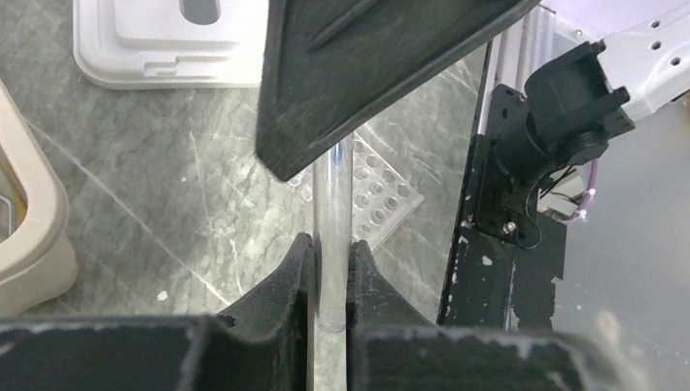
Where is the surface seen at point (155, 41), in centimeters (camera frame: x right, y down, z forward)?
(-17.3, -14.0, 38.5)

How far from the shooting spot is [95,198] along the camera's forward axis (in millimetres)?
333

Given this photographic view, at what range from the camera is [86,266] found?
31.3 centimetres

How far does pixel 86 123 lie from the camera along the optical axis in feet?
1.163

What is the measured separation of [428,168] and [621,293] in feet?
0.826

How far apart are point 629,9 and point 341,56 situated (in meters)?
0.648

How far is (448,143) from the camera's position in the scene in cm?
45.7

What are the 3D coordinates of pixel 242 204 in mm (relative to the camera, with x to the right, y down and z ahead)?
(-88, 8, 365)

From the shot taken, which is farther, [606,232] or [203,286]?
[606,232]

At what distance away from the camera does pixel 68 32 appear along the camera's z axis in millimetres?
382

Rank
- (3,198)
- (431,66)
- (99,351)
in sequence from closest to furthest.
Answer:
(99,351)
(431,66)
(3,198)

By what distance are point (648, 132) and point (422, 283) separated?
1.403 feet

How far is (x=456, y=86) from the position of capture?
0.495 meters

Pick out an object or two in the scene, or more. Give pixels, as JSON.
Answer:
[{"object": "small clear vial", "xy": [332, 217]}, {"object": "clear perforated tray", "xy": [379, 194]}]

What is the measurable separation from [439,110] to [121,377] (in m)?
0.470

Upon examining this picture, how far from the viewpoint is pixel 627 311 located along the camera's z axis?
17.15 inches

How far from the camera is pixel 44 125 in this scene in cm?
34.3

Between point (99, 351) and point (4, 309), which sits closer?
point (99, 351)
